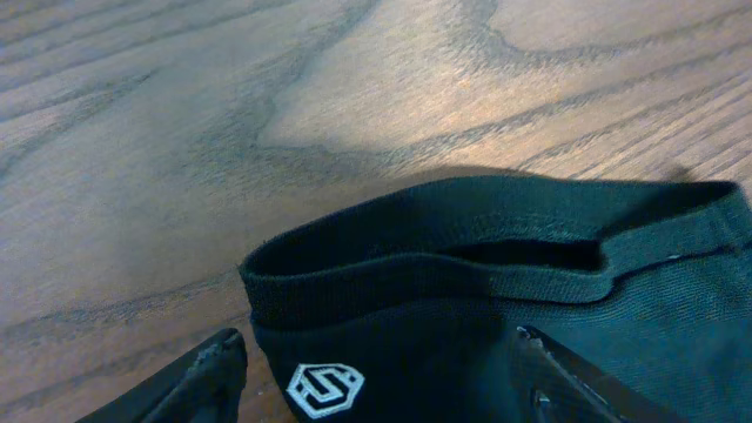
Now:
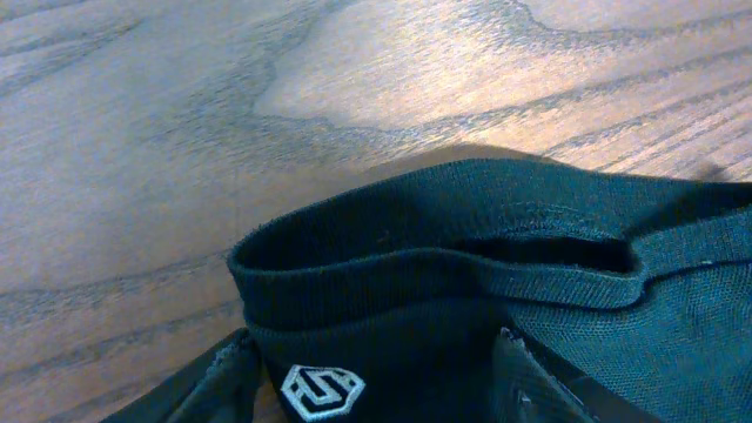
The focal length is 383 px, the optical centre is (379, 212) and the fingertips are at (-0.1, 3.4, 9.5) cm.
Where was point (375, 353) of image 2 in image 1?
[373, 348]
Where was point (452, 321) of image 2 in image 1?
[441, 318]
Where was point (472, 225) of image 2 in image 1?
[452, 234]
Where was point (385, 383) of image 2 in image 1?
[384, 377]
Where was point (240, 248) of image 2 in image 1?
[251, 258]
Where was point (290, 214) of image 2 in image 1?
[295, 229]
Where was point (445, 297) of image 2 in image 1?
[434, 299]
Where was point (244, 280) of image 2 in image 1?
[255, 285]
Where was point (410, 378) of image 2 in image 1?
[406, 372]
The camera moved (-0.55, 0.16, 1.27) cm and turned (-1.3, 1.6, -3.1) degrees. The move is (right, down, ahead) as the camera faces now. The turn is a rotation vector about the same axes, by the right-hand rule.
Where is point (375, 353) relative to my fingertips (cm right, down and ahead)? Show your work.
In image 1: (373, 348)
Lens distortion: small
Corrected for the turn = (373, 348) rotated by (1.3, -1.6, 3.1) degrees = (355, 338)
Disparity in x = 355 - 375 = -20 px
Pixels from centre = 355 - 379 = -24 px
Depth = (focal length × move right - pixels from centre × move ahead) / disparity = (383 × (-0.55) - (-24) × 1.27) / (-20) = (-210.65 - (-30.48)) / (-20) = -180.17 / (-20) = 9.0 cm
Right of the camera = (x - centre x) × depth / focal length = (375 - 379) × 9.0 / 383 = -0.1 cm
Down from the camera = (y - centre y) × depth / focal length = (353 - 212) × 9.0 / 383 = 3.3 cm
From the fingertips = (right, down, depth) - fingertips = (-0.1, 3.3, 9.0) - (-0.1, 3.4, 9.5) = (0.0, -0.1, -0.5) cm
Would closing now pinch that exact spot? yes
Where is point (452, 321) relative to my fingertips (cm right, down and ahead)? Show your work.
In image 1: (441, 318)
Lens distortion: small
Corrected for the turn = (441, 318) rotated by (1.3, -1.6, 3.1) degrees = (424, 311)
Disparity in x = 424 - 452 = -28 px
Pixels from centre = 424 - 379 = 45 px
Depth = (focal length × move right - pixels from centre × move ahead) / disparity = (383 × (-0.55) - 45 × 1.27) / (-28) = (-210.65 - 57.15) / (-28) = -267.8 / (-28) = 9.6 cm
Right of the camera = (x - centre x) × depth / focal length = (452 - 379) × 9.6 / 383 = 1.8 cm
Down from the camera = (y - centre y) × depth / focal length = (321 - 212) × 9.6 / 383 = 2.7 cm
From the fingertips = (right, down, depth) - fingertips = (1.8, 2.7, 9.6) - (-0.1, 3.4, 9.5) = (1.9, -0.7, 0.1) cm
Would closing now pinch that exact spot? yes
